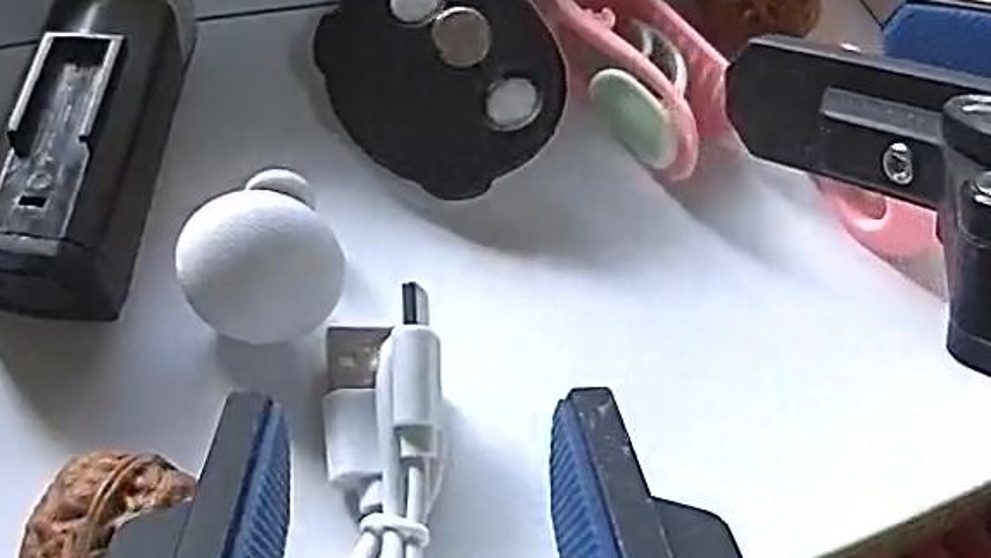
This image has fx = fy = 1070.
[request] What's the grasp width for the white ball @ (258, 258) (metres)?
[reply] roughly 0.025 m
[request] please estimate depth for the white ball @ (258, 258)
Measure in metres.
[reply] roughly 0.156 m
